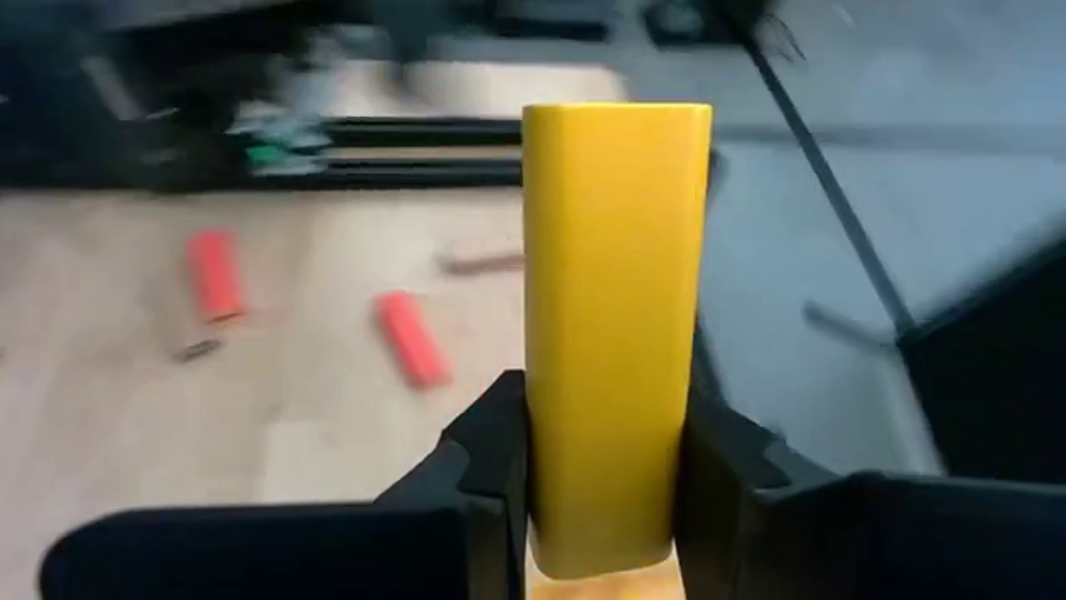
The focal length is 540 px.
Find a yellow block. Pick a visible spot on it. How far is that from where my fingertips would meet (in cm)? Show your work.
Where the fingertips would meet: at (588, 396), depth ≈ 10.9 cm
Yellow block: at (615, 317), depth ≈ 7.6 cm
Forward = object depth - fingertip depth = 7.6 - 10.9 = -3.3 cm
Right of the fingertips ≈ 0.1 cm
Down from the fingertips ≈ -1.7 cm
Total distance = √(forward² + right² + down²) = √((-3.3)² + 0.1² + (-1.7)²) = 3.7 cm
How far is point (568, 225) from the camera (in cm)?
7.2
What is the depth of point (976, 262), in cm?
171.3
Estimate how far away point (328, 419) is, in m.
0.368
